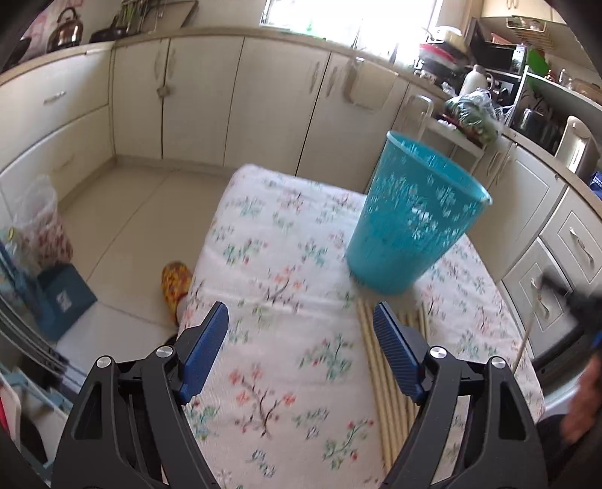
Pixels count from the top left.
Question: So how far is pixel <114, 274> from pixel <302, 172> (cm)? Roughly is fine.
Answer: About 94cm

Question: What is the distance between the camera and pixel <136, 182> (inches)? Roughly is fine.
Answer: About 38in

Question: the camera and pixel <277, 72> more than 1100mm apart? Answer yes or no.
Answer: No

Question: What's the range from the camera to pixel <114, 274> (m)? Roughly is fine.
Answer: About 0.59m

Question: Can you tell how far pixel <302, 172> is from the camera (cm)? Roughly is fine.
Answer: About 111cm

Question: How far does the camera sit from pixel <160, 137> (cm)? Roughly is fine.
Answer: About 95cm

